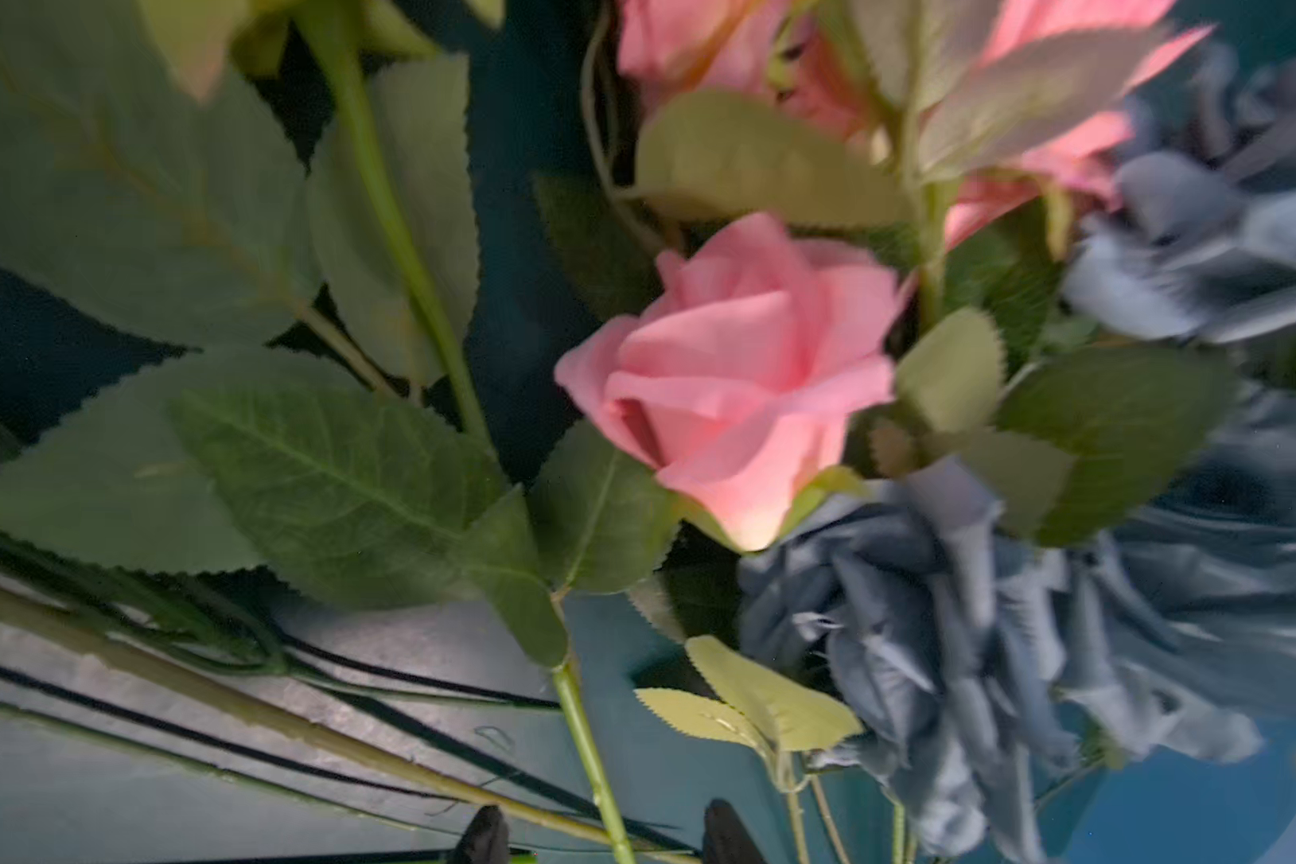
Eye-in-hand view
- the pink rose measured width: 5.0 centimeters
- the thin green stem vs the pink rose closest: the pink rose
